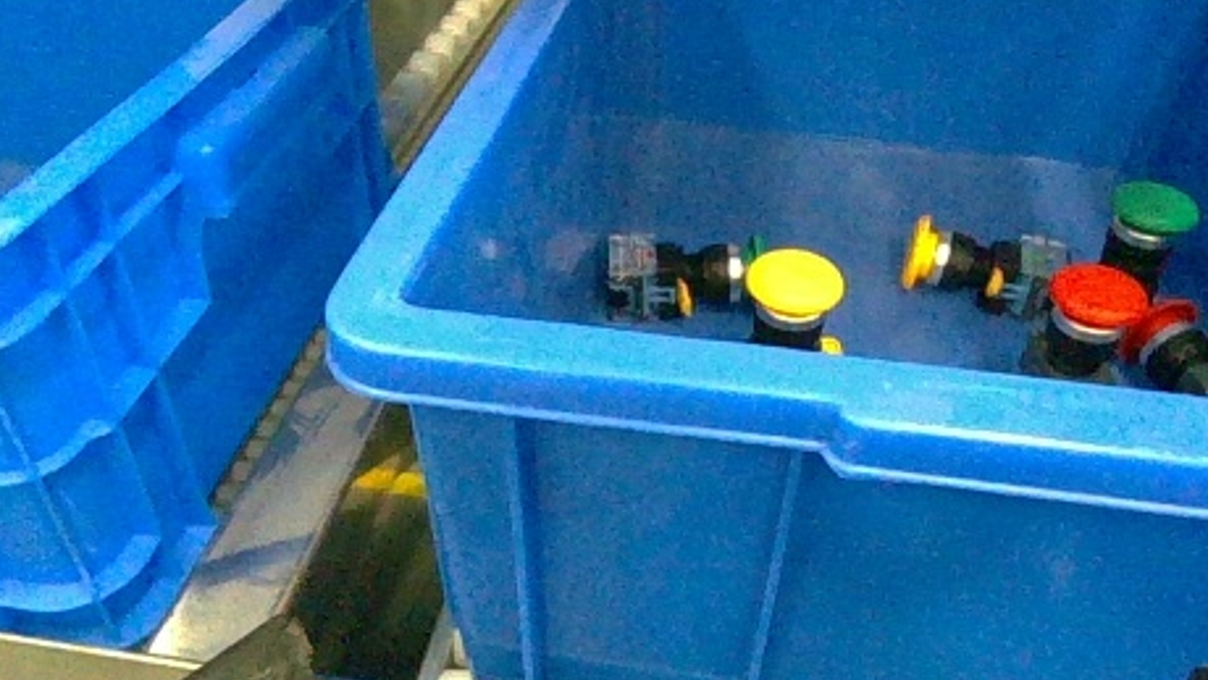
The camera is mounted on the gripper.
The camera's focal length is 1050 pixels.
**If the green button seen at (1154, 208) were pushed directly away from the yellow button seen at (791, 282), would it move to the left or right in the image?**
right

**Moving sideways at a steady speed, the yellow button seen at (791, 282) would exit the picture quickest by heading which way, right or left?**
right

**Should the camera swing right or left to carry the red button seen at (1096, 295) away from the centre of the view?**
left

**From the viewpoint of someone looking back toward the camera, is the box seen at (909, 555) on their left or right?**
left

